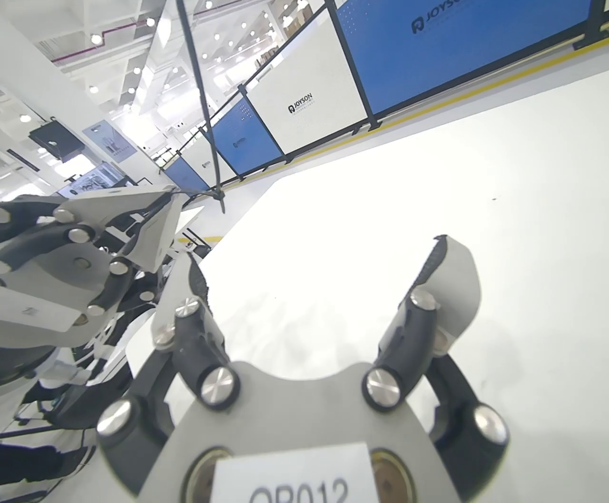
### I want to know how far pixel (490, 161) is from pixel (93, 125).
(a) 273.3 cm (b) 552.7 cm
(b)

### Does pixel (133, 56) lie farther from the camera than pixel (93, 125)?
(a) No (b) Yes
(b)

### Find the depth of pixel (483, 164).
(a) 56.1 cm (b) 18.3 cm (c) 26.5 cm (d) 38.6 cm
(c)

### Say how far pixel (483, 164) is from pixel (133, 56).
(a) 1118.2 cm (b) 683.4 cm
(b)

